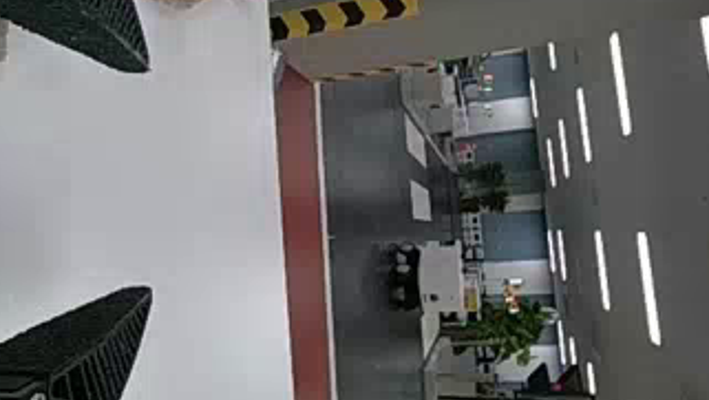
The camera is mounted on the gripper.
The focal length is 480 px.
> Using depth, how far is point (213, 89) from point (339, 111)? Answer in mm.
Approx. 3221mm.
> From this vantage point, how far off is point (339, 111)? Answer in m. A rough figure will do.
Approx. 3.59m.
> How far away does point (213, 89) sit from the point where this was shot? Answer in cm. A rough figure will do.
Approx. 42cm.
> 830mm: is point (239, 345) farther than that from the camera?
Nope.
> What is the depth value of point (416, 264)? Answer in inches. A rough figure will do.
Approx. 203in.
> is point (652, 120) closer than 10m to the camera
Yep.
